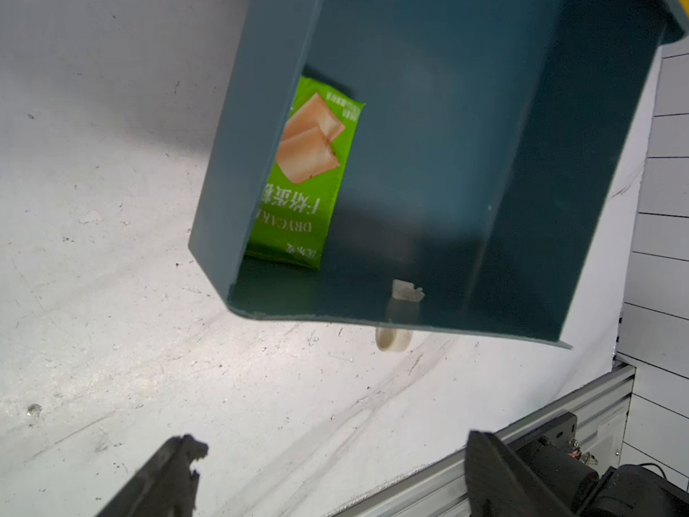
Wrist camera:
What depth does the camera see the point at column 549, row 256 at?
about 211 millimeters
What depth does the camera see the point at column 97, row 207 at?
about 180 millimeters
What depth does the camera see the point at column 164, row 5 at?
about 178 millimeters
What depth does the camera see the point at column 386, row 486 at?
about 364 millimeters
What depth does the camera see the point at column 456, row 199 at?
about 212 millimeters
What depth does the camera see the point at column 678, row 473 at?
about 642 millimeters
